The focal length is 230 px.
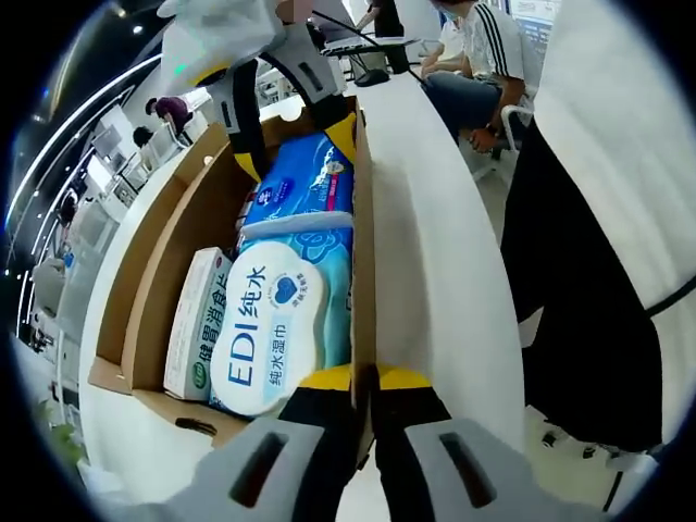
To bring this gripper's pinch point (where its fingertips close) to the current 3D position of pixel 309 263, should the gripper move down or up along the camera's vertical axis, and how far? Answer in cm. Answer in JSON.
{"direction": "up", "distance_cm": 5.2}

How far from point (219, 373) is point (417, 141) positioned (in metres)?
0.334

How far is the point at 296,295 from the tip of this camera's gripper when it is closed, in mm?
48

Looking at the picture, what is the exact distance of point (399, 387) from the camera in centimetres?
8.3

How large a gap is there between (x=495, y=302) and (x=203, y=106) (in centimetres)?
487.8

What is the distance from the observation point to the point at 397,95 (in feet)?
1.268

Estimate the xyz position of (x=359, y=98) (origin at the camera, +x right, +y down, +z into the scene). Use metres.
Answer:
(-0.003, -0.371, 0.409)

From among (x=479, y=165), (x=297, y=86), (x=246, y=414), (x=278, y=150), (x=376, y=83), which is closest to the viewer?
(x=246, y=414)

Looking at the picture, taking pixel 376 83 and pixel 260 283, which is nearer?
pixel 260 283

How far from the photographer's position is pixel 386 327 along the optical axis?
169 mm

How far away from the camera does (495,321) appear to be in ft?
0.499

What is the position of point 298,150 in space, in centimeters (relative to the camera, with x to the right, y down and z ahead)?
(-6.4, -11.9, 20.8)

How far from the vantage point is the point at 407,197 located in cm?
22.9

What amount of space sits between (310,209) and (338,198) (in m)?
0.022

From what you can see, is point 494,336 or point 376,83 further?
point 376,83

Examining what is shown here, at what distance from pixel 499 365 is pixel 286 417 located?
14.7 centimetres

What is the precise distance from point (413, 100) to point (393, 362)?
0.452m

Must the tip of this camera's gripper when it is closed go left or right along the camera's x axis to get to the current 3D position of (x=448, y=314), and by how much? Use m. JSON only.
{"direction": "right", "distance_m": 0.069}

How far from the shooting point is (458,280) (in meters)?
0.175

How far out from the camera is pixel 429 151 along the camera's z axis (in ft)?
0.861

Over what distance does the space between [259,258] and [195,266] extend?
0.065 metres

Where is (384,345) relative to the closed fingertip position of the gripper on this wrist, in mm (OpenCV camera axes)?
(20, 7, 38)

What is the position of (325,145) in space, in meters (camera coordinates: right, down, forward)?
(-0.034, -0.118, 0.200)

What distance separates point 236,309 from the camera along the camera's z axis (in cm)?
12.9

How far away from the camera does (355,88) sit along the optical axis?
45.8cm

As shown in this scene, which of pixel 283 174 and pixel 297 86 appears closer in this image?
pixel 297 86

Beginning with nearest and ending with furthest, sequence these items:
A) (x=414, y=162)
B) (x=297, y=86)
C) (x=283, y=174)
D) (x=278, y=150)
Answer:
(x=297, y=86)
(x=283, y=174)
(x=278, y=150)
(x=414, y=162)
